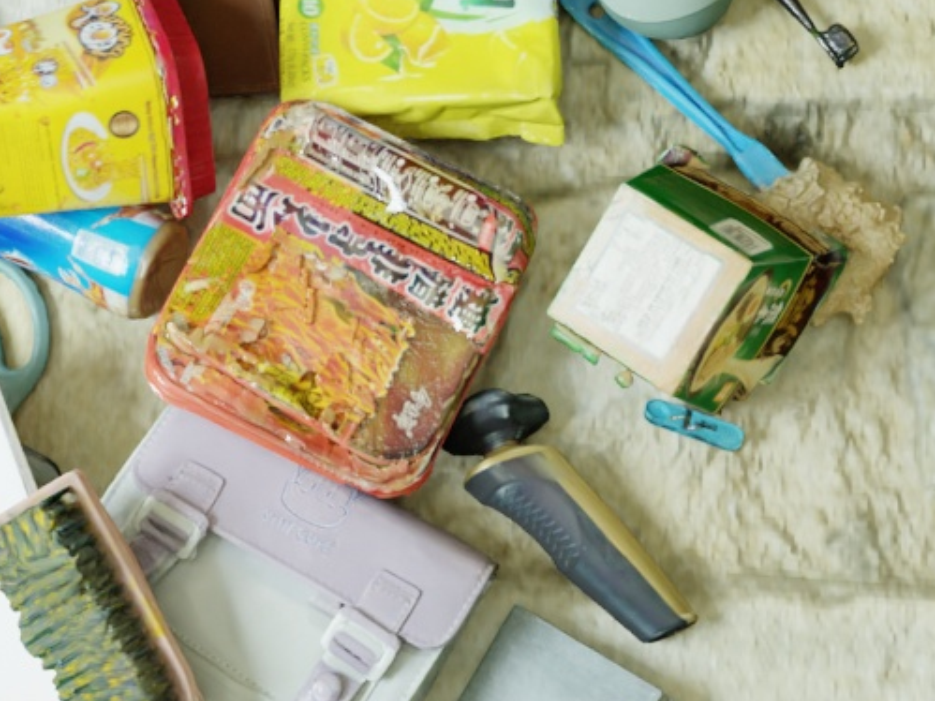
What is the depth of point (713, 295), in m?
0.829
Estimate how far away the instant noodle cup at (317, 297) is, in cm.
92.6
